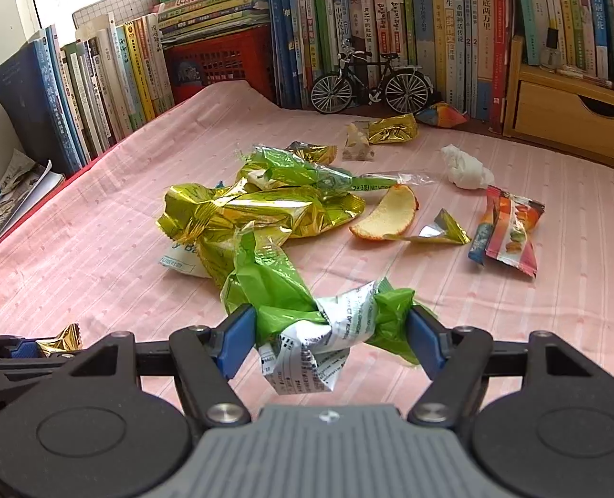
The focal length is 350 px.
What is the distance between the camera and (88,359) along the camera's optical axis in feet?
0.249

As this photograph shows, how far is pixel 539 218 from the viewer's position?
28.4cm

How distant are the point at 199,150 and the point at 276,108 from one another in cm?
15.2

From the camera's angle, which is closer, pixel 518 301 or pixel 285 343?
pixel 285 343

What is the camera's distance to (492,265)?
25.8cm

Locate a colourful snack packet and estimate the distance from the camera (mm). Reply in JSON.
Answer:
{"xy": [511, 232], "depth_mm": 248}

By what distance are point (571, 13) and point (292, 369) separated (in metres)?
0.516

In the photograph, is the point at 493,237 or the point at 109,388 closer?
the point at 109,388

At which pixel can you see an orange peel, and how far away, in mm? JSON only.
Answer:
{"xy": [390, 213], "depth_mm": 310}

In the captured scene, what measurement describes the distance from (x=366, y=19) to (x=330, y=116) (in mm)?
158

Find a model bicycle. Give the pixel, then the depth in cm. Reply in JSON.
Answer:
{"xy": [373, 84], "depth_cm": 48.6}

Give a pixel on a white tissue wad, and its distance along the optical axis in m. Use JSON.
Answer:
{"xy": [466, 170], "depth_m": 0.320}

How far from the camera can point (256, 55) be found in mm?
509

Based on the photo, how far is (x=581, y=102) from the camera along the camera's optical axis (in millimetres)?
309

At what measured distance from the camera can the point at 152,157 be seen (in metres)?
0.472

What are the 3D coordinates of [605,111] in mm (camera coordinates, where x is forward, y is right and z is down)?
(300, 369, -165)

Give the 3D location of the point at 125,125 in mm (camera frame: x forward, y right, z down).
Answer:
(560, -335, -218)

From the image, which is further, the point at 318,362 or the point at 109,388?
the point at 318,362

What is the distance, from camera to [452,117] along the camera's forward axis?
412 millimetres

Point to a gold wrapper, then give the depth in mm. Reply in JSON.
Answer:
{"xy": [392, 129], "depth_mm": 410}

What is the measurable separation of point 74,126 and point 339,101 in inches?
16.71

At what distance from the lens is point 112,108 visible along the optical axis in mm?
535
